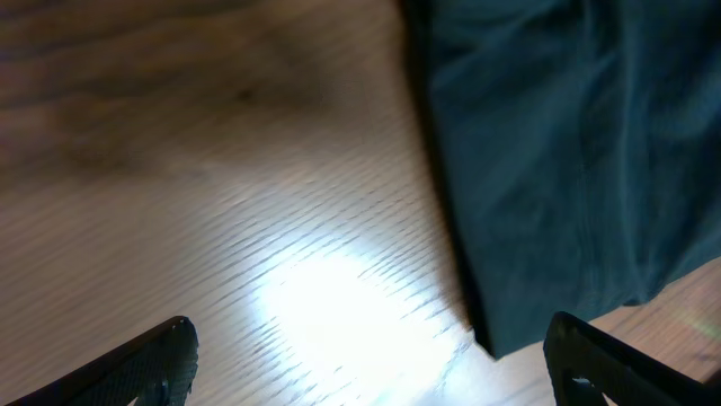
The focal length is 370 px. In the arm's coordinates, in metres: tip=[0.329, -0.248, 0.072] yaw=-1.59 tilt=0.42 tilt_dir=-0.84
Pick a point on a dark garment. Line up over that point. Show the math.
Dark garment: at (571, 84)
Going straight down, the gripper lands at: (307, 246)
Error right in the image ≈ 0.141 m
Error up in the image ≈ 0.081 m
Image right, in the arm's axes = (cos(yaw), sin(yaw)) = (cos(-1.59), sin(-1.59)) = (-0.019, -1.000)
Image up, in the arm's axes = (-sin(yaw), cos(yaw)) = (1.000, -0.019)
Move = error right × image right + error up × image up = 0.141 × (-0.019, -1.000) + 0.081 × (1.000, -0.019) = (0.078, -0.143) m
New position = tip + move = (0.329, -0.248) + (0.078, -0.143) = (0.407, -0.391) m
Distance to move = √(0.078² + (-0.143)²) = 0.163 m
Lined up to begin with (within 0.02 m)? 0.163 ≥ 0.02, so no
